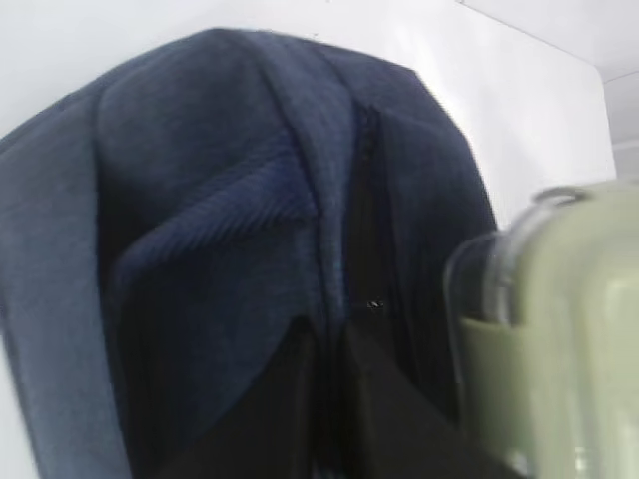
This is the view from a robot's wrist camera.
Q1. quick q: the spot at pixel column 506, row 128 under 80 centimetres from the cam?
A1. Yes

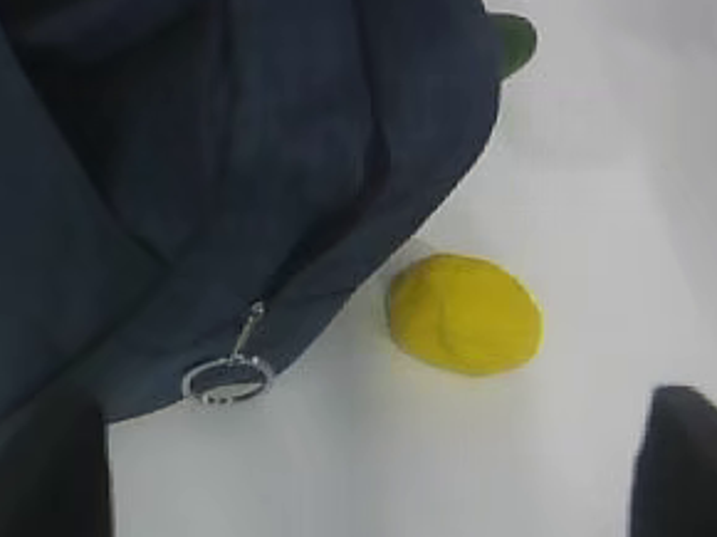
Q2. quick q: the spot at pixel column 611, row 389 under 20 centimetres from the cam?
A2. No

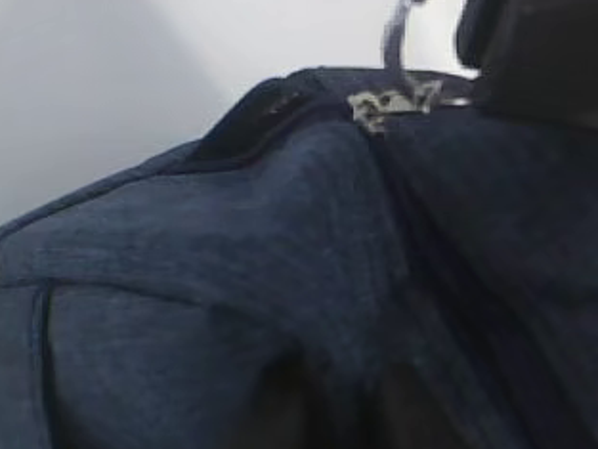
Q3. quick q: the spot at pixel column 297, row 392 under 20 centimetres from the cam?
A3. Yes

